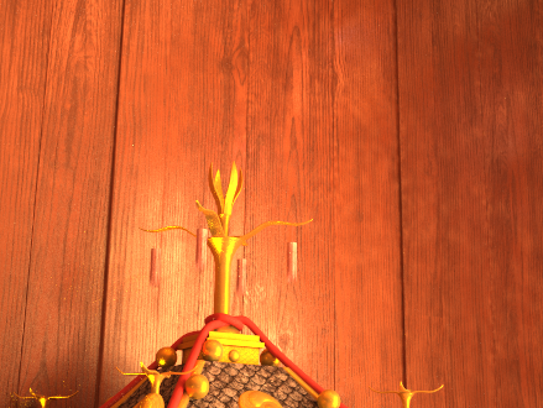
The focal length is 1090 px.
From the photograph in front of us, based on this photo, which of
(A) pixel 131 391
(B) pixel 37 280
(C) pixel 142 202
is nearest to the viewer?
(A) pixel 131 391

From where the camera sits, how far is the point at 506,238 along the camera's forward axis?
3.04m

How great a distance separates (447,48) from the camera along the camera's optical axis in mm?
3086

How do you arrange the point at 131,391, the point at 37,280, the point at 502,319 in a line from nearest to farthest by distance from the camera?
the point at 131,391 < the point at 37,280 < the point at 502,319

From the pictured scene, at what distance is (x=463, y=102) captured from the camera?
3.07 metres

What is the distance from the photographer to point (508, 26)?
3.24m

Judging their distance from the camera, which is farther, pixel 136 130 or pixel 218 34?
pixel 218 34

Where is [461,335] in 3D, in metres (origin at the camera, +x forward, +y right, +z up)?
(2.88, 0.50, -0.34)

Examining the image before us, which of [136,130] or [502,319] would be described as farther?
[502,319]

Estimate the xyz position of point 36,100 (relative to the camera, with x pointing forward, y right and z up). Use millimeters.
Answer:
(2398, -514, 227)

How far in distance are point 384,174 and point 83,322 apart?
92 cm

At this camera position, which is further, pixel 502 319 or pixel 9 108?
pixel 502 319

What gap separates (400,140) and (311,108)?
282 mm

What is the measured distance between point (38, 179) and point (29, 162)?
0.14ft

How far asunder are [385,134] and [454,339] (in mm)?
565

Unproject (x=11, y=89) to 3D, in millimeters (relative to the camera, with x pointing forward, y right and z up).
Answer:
(2375, -563, 249)

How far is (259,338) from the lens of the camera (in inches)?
84.2

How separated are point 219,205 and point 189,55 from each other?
558 millimetres

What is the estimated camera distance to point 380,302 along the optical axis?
9.08ft

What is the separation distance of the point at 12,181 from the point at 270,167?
0.65m

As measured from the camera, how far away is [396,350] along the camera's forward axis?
2.76 m

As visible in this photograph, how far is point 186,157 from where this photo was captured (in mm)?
2564

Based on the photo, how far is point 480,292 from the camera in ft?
9.67
